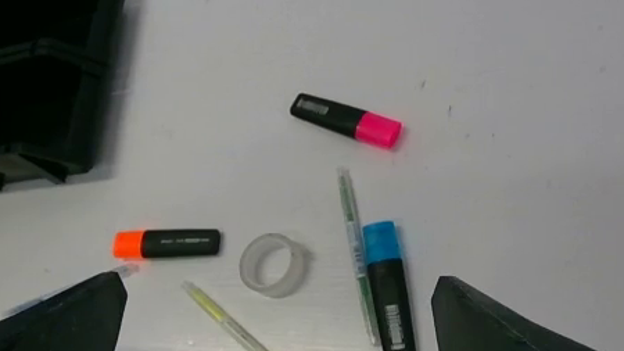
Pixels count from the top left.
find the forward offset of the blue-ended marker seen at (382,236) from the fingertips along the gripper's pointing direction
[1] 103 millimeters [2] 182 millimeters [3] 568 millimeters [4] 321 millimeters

2

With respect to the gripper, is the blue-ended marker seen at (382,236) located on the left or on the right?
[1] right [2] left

1

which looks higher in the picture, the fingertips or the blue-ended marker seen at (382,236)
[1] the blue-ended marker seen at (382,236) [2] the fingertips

1

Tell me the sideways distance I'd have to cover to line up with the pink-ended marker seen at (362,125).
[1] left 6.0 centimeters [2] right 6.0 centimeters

2

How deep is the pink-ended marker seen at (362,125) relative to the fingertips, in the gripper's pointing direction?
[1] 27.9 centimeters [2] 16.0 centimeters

1

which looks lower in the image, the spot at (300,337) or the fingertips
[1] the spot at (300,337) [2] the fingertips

1

